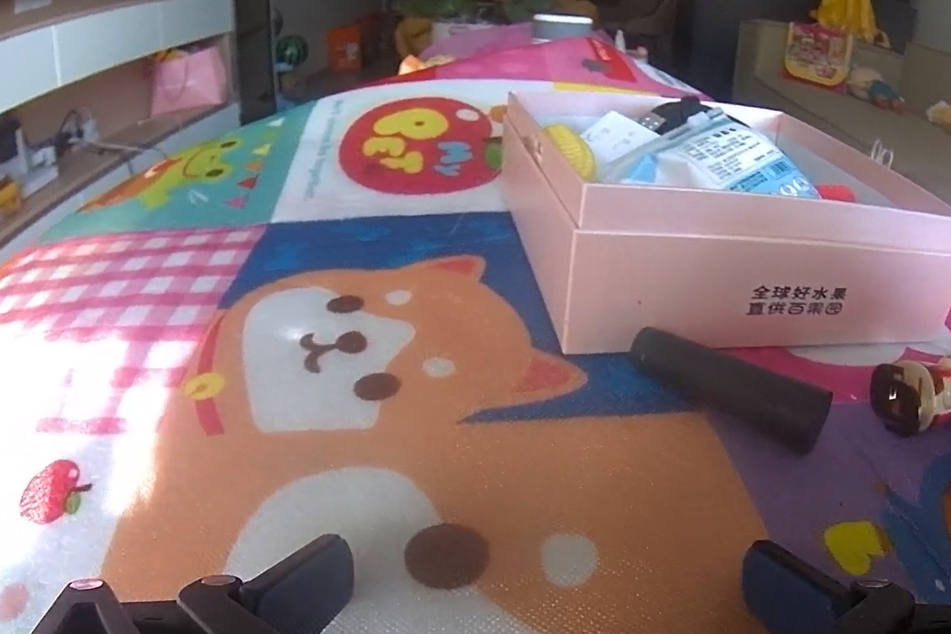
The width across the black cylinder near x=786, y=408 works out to 0.7 in.
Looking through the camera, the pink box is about 8.6 in away.
